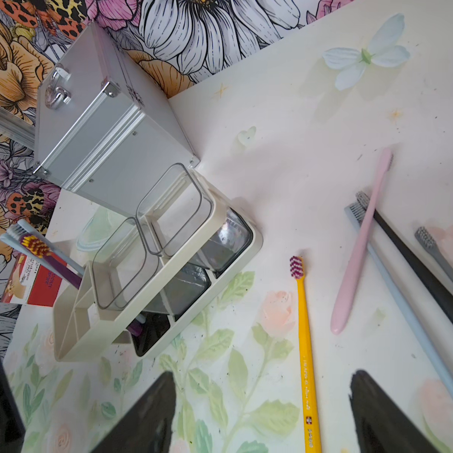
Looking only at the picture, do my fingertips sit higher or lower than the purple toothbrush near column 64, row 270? Lower
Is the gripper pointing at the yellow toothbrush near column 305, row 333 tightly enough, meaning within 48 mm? Nope
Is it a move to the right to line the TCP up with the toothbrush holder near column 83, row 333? Nope
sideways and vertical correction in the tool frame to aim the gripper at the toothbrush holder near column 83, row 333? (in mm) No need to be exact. Left: 190 mm / down: 117 mm
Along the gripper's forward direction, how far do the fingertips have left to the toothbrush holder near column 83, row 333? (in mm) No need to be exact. About 132 mm
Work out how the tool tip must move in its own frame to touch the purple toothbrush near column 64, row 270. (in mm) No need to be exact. Left: 217 mm / down: 66 mm / forward: 166 mm
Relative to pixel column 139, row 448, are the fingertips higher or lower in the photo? Higher
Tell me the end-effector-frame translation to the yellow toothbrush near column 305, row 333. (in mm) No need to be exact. Right: 42 mm / down: 111 mm / forward: 128 mm
